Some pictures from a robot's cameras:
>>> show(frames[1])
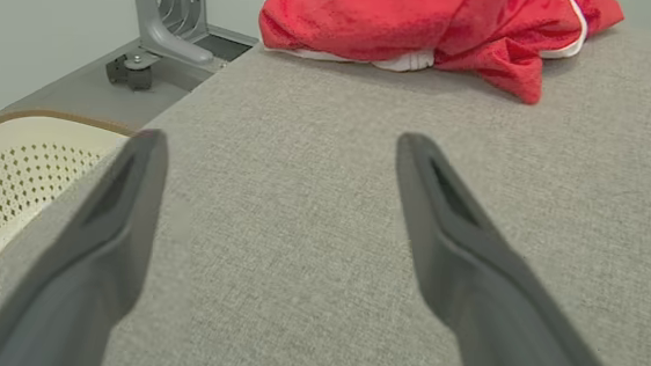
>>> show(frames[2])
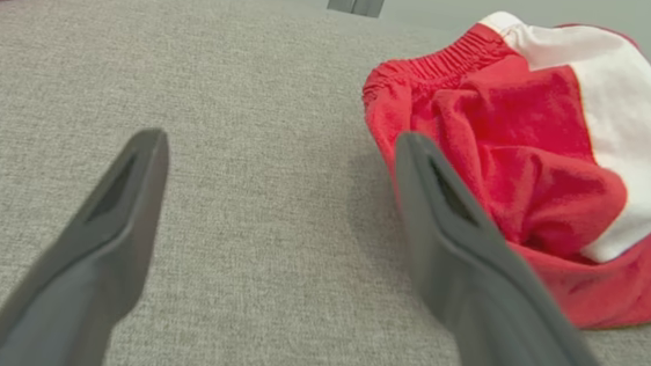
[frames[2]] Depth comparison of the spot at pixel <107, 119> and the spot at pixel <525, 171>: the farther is the spot at pixel <107, 119>.
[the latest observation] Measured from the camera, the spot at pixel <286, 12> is 42.1 centimeters away.
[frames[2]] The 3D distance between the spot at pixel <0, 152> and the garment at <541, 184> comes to 21.4 centimeters.
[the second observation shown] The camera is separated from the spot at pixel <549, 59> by 24.5 centimeters.
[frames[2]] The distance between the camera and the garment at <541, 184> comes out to 20.1 centimeters.
